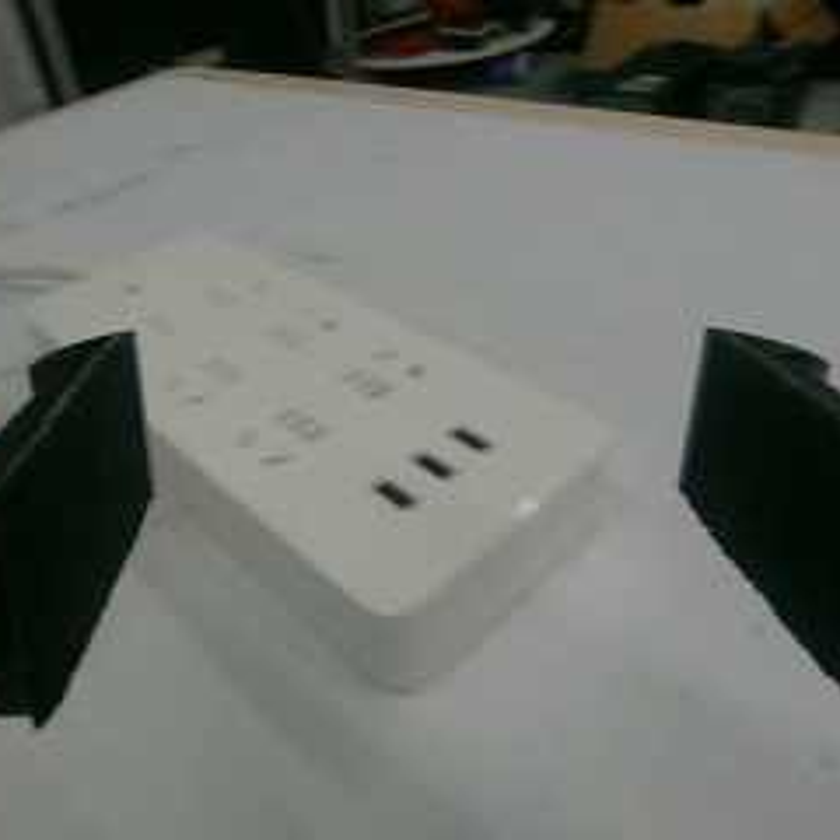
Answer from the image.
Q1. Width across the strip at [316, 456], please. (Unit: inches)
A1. 3.6 inches

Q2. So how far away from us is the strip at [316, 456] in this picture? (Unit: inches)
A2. 8.1 inches

